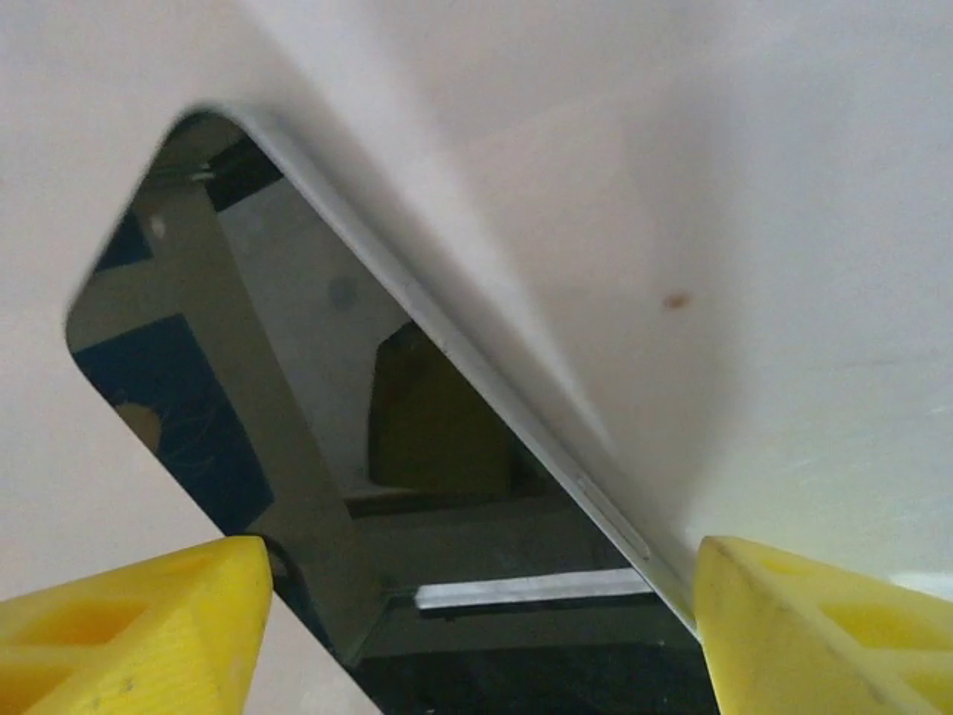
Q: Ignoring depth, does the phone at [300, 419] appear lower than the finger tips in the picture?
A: No
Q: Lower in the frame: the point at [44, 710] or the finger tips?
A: The point at [44, 710]
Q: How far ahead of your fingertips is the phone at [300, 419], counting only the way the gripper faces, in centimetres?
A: Approx. 2.3 cm
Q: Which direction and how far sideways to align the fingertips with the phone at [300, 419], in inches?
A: Left: 1.3 in
